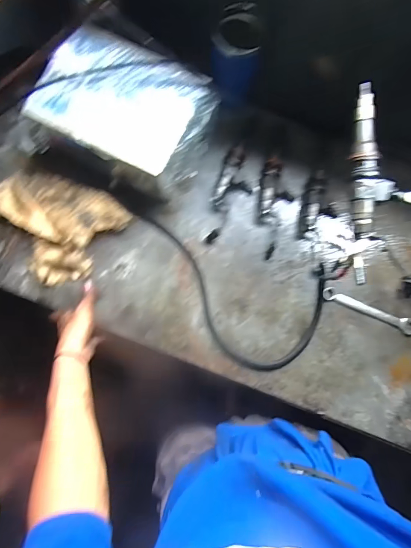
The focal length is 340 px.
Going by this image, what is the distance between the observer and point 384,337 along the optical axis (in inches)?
24.10

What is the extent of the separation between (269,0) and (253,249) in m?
0.384

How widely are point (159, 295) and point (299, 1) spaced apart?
1.660ft

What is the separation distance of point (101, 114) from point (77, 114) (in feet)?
0.124

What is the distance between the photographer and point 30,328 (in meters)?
1.505

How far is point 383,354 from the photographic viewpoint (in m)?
0.610

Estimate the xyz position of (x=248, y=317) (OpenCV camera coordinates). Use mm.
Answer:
(77, 79, 615)

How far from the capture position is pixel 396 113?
599mm

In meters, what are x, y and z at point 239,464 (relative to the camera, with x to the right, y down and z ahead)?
(0.040, 0.222, 0.398)

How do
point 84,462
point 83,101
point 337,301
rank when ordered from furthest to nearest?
point 337,301, point 83,101, point 84,462

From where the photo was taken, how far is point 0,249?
61.0 cm

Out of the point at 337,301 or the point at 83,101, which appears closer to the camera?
the point at 83,101

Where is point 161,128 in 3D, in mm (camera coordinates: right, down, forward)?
(-71, -234, 549)

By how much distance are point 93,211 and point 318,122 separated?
437mm

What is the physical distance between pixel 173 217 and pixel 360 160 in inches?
13.18

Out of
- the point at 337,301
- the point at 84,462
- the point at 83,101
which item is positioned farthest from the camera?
the point at 337,301

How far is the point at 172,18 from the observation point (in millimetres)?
572

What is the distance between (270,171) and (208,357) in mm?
357

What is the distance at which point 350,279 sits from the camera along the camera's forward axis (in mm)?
641

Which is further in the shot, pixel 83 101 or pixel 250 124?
pixel 250 124

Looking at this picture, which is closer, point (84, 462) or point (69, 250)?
point (84, 462)

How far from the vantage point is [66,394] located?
46.3 cm

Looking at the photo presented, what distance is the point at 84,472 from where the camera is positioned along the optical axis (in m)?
0.395
